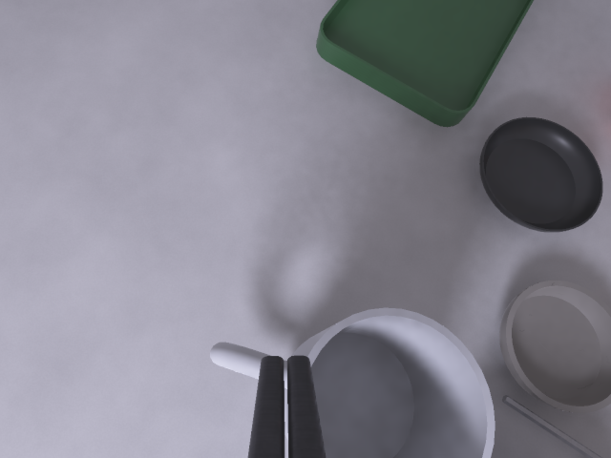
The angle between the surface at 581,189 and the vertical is 49°.
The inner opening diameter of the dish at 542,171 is 7 cm.
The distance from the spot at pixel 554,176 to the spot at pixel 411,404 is 17 cm.
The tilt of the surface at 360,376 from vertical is 90°.
